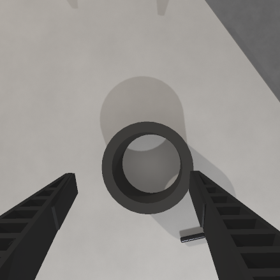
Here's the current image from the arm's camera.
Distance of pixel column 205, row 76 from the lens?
257 mm
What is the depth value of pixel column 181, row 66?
262 mm
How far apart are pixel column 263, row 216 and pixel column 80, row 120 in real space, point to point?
263 mm
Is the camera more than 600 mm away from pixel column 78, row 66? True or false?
False
